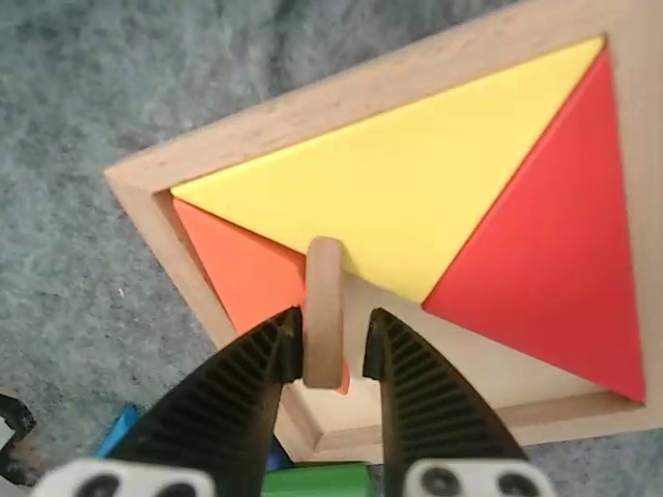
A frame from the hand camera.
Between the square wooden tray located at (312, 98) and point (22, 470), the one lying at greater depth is point (22, 470).
